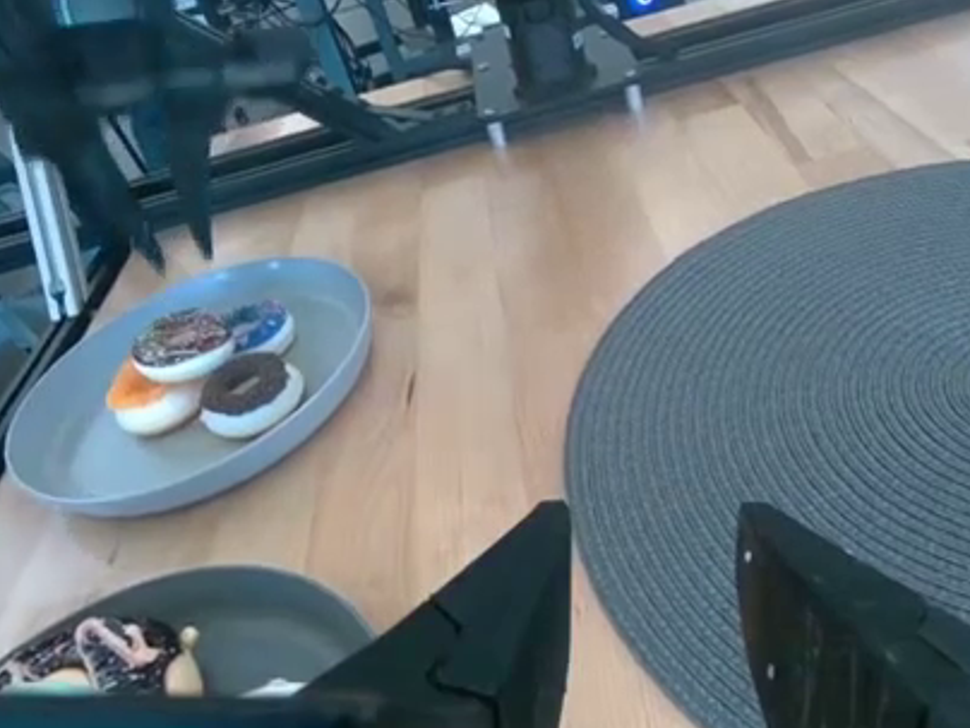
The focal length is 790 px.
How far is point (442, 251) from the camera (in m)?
0.485
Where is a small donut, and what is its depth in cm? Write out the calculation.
Location: (152, 407)
Edges: (109, 390), (191, 417)
Apparent size = √((191 − 109)² + (417 − 390)²) = 86 px
Real size ≈ 4.5 cm
Depth = focal length × real size / apparent size = 790 × 4.5 / 86 = 41.3 cm
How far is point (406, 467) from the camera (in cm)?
34.6
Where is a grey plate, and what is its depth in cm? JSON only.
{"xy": [99, 472], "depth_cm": 38.5}
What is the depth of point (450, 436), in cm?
35.4
